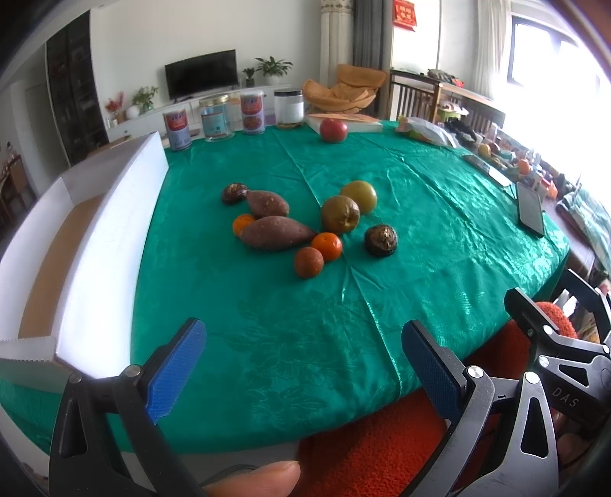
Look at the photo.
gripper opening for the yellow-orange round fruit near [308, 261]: 3 cm
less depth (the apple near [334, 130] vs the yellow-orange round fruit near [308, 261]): the yellow-orange round fruit
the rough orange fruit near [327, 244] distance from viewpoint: 25 cm
